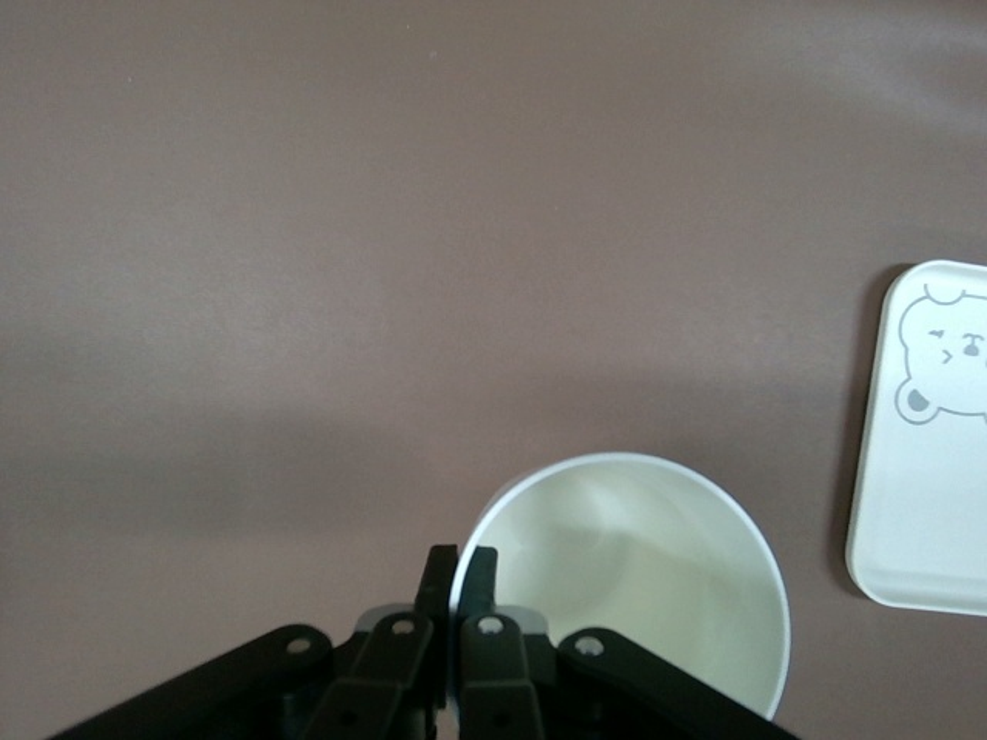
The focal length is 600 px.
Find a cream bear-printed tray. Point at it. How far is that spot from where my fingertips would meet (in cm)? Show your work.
Where the fingertips would meet: at (460, 602), depth ≈ 16.4 cm
Cream bear-printed tray: at (916, 546), depth ≈ 38.6 cm
Ahead = object depth - fingertip depth = 38.6 - 16.4 = 22.2 cm
Right of the fingertips ≈ 28.3 cm
Down from the fingertips ≈ 4.8 cm
Total distance = √(ahead² + right² + down²) = √(22.2² + 28.3² + 4.8²) = 36.3 cm
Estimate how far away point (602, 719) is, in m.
0.107
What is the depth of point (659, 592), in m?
0.183
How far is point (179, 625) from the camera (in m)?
0.358
